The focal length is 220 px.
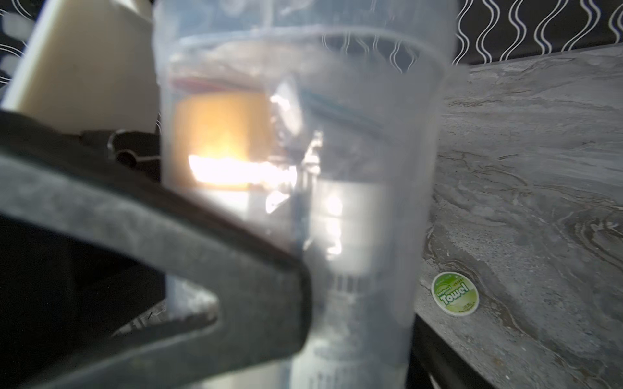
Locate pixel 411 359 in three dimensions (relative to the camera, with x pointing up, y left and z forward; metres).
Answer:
(-0.043, -0.030, 0.059)

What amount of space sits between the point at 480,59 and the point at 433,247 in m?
0.407

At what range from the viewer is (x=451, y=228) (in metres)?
0.304

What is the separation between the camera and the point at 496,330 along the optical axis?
0.231 m

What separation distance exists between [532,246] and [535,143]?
154mm

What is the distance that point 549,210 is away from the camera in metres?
0.266

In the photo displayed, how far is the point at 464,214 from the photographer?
1.005 feet

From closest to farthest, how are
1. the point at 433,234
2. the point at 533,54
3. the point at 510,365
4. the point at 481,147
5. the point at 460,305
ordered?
the point at 510,365 → the point at 460,305 → the point at 433,234 → the point at 481,147 → the point at 533,54

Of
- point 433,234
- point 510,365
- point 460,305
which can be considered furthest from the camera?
point 433,234

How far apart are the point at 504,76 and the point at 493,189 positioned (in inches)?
9.44

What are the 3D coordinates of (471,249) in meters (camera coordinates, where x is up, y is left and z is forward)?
(-0.071, -0.219, 0.280)

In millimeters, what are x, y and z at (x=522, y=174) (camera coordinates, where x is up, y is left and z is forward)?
(20, -306, 301)

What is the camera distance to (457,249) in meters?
0.287

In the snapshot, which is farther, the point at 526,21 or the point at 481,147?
the point at 526,21

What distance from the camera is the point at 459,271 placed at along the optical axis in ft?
0.894

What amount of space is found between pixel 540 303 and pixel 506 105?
29.9cm

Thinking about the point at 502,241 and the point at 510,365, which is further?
the point at 502,241

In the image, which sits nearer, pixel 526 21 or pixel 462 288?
pixel 462 288

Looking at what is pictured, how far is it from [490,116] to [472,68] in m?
0.141

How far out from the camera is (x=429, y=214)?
327 mm

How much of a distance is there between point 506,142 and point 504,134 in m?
0.018

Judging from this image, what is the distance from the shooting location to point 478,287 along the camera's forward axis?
257 millimetres

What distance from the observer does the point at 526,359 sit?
0.696 ft
